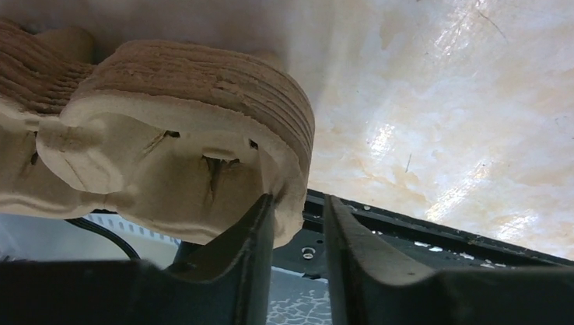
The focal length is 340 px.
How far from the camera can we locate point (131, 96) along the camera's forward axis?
120 mm

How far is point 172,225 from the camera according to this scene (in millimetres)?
185

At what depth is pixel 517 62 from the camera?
0.541 ft

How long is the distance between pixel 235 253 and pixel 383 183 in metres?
0.191

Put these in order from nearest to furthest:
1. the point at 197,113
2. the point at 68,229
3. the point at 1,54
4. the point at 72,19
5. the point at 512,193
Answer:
1. the point at 197,113
2. the point at 1,54
3. the point at 72,19
4. the point at 512,193
5. the point at 68,229

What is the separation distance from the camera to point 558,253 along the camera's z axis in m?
0.290

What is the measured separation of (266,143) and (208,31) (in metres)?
0.092

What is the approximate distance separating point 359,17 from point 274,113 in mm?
75

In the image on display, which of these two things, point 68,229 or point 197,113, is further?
point 68,229

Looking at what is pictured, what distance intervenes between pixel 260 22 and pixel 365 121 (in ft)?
0.286

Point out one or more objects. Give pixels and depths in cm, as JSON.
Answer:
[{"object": "cardboard carrier", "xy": [158, 152], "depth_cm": 17.1}]

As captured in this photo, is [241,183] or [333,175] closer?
[241,183]

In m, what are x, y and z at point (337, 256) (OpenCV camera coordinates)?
(0.015, 0.028, 0.101)

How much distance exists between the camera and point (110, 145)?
0.146 meters

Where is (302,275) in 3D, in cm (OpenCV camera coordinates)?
(1.8, 13.2, 39.3)

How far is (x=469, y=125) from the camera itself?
19.9 centimetres

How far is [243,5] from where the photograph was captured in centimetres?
16.6

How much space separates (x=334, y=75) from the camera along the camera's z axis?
18.8 centimetres
